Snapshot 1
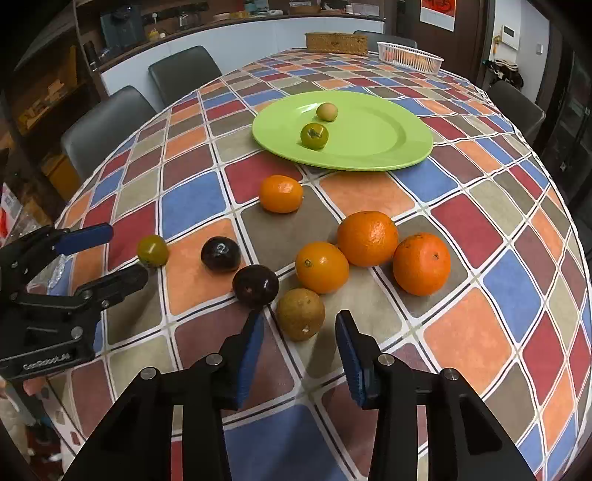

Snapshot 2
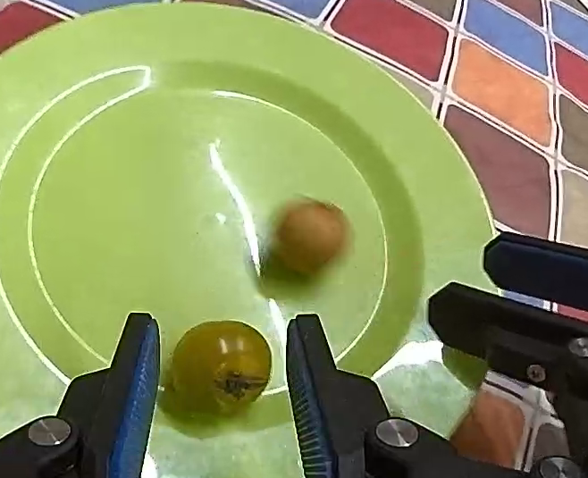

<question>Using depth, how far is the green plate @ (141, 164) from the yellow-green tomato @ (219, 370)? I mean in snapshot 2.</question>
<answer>3.7 inches</answer>
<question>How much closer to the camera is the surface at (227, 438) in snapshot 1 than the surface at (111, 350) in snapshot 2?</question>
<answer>2.5 inches</answer>
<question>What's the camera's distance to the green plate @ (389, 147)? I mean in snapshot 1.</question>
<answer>8.7 inches</answer>
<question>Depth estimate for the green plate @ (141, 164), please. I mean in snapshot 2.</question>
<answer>8.0 inches</answer>
